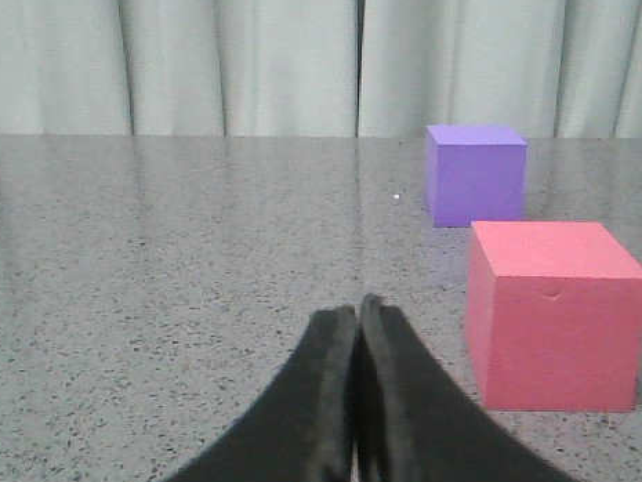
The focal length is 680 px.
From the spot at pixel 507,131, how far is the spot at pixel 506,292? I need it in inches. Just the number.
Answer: 9.7
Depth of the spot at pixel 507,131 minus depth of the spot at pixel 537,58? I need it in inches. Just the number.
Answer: -7.6
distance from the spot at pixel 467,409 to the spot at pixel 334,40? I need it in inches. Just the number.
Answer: 25.0
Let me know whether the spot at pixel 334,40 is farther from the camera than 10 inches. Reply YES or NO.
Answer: YES
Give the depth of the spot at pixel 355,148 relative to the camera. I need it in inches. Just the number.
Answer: 26.6
